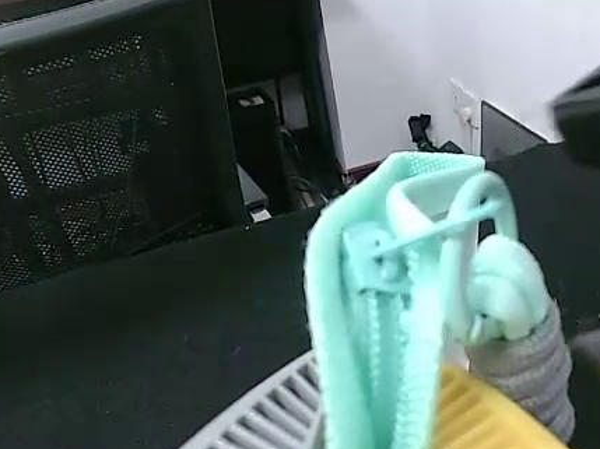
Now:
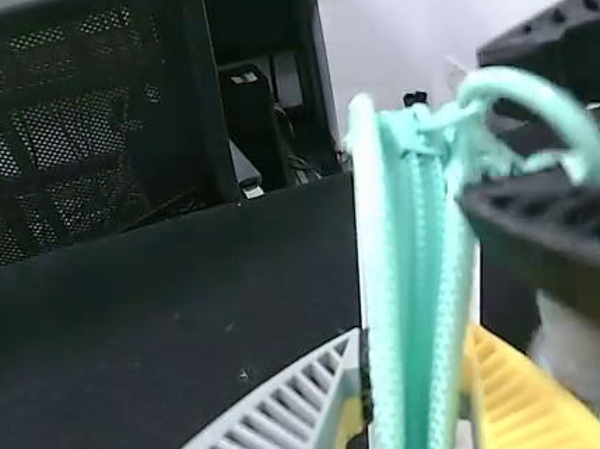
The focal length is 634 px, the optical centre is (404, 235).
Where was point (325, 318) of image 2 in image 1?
hidden
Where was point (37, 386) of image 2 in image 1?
[42, 407]
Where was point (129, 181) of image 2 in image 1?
[136, 203]
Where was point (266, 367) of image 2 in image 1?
hidden
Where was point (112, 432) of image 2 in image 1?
out of view
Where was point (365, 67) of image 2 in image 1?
[370, 91]
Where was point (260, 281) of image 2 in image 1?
[264, 304]
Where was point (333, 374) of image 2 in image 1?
moved
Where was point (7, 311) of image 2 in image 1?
[15, 332]
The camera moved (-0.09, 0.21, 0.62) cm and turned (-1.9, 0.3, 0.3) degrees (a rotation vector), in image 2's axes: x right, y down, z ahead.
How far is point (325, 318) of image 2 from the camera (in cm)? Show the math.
Match in image 1: hidden, so can't triangulate
Depth ≈ 40.3 cm
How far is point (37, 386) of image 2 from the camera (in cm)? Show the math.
Match in image 1: (42, 407)
Lens distortion: small
Corrected for the turn = (42, 407) rotated by (1.9, -0.3, -0.3) degrees = (42, 387)
Disparity in x = 42 - 37 = 5 px, too small to triangulate
Depth ≈ 37.8 cm
